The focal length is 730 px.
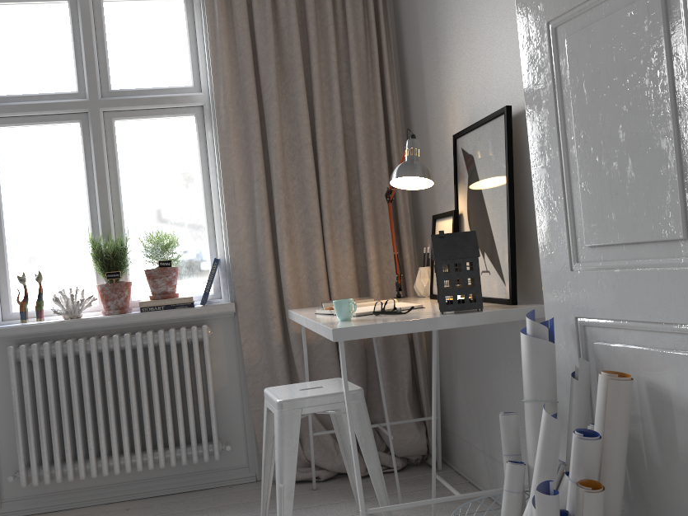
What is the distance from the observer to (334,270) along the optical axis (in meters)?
3.28

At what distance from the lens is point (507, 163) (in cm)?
225

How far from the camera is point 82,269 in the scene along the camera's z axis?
3.34m

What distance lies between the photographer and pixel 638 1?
4.91 feet

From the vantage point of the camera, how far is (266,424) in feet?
8.74

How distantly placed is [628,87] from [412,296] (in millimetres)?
1859

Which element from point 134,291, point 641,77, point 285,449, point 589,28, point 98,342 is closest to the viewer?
point 641,77

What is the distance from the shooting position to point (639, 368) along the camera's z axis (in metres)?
1.59

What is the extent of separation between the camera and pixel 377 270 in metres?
3.28

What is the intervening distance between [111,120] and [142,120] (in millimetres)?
140

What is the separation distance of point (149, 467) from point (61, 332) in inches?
27.6

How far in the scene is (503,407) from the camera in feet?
8.65

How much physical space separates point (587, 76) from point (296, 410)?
1.36m

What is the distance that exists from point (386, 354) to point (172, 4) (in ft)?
6.28

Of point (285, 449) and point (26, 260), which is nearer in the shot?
point (285, 449)

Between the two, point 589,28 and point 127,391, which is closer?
point 589,28

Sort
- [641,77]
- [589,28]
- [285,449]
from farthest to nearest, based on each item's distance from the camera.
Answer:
[285,449], [589,28], [641,77]

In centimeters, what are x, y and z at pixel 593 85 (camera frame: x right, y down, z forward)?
(56, -39, 165)

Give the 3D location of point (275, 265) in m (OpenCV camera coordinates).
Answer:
(-0.31, 0.03, 3.29)

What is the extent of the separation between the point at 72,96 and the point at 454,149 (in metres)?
1.78

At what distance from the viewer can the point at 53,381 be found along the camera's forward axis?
122 inches

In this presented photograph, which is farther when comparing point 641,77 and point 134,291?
point 134,291

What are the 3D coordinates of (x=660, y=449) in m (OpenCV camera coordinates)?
(0.67, 0.40, 1.55)
